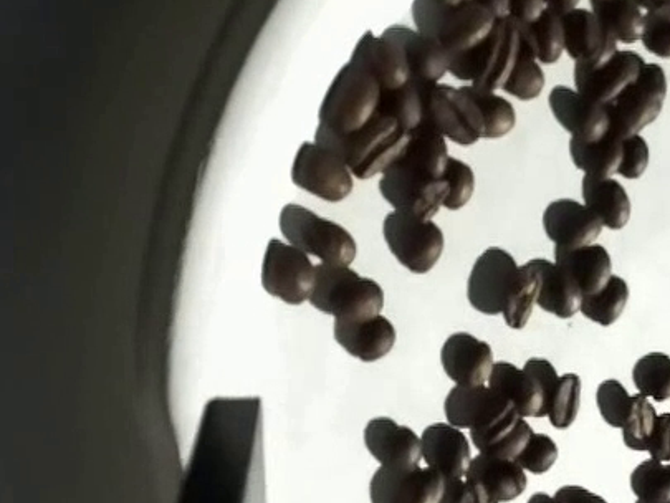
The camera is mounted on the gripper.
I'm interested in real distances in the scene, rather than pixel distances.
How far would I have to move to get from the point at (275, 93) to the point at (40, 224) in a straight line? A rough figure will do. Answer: 4 centimeters
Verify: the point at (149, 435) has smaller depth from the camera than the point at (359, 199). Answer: Yes
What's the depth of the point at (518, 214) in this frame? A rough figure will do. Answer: 23 centimeters
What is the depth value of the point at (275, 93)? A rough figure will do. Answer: 18 centimeters
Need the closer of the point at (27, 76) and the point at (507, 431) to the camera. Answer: The point at (27, 76)
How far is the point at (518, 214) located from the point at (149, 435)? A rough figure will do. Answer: 9 centimeters
